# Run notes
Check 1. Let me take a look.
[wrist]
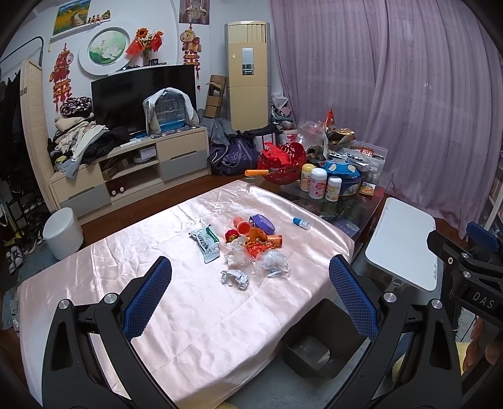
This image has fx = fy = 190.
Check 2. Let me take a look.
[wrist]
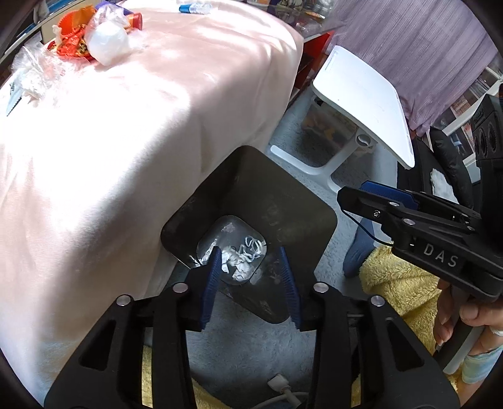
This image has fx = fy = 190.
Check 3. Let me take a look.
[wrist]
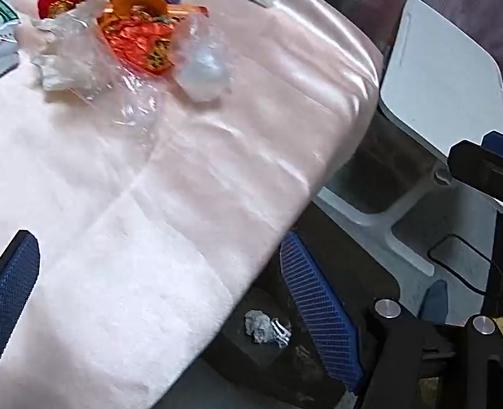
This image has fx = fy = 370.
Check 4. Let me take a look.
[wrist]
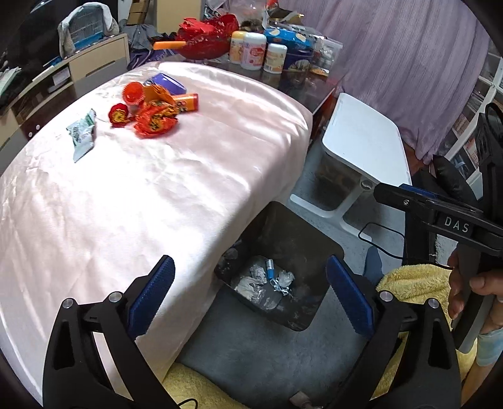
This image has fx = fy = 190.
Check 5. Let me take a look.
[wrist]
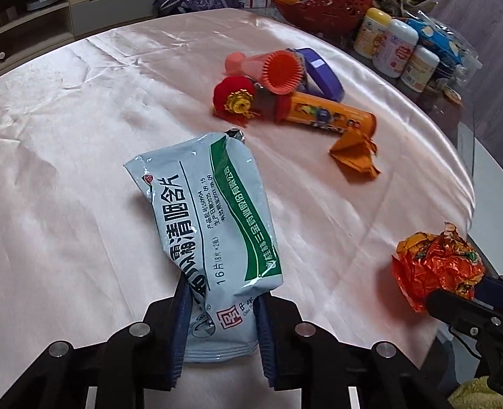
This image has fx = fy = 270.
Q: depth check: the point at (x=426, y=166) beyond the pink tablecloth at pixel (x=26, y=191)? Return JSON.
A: {"value": true}
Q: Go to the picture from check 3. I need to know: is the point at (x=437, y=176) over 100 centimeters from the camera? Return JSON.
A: {"value": false}
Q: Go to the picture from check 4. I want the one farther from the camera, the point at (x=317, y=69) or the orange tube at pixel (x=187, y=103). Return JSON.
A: {"value": "point at (x=317, y=69)"}
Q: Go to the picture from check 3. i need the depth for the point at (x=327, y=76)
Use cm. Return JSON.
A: {"value_cm": 32.2}
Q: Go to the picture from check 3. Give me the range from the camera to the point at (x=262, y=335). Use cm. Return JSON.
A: {"value_cm": 56.6}
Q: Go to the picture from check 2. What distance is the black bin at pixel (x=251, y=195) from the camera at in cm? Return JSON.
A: {"value_cm": 37.0}
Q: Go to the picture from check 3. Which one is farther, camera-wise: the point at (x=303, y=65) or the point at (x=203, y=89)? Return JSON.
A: {"value": "point at (x=303, y=65)"}
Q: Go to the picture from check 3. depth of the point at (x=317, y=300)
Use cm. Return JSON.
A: {"value_cm": 9.6}
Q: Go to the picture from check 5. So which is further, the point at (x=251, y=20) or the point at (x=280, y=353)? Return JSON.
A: {"value": "point at (x=251, y=20)"}
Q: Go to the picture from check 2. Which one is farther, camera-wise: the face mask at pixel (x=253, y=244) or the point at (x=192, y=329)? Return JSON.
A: {"value": "face mask at pixel (x=253, y=244)"}
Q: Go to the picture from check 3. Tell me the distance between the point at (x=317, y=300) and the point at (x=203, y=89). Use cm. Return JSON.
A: {"value_cm": 19.0}
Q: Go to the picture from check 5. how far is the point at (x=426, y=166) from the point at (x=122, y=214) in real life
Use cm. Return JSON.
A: {"value_cm": 30.2}
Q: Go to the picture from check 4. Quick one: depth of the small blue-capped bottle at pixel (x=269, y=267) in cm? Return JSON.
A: {"value_cm": 51.6}
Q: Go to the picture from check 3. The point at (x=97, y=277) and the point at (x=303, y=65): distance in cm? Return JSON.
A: {"value_cm": 24.9}
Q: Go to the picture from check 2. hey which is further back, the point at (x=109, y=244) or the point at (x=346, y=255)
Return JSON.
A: {"value": "point at (x=346, y=255)"}
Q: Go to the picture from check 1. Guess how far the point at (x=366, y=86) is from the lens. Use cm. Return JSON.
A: {"value_cm": 130.5}
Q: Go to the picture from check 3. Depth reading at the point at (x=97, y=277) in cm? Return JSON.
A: {"value_cm": 18.5}
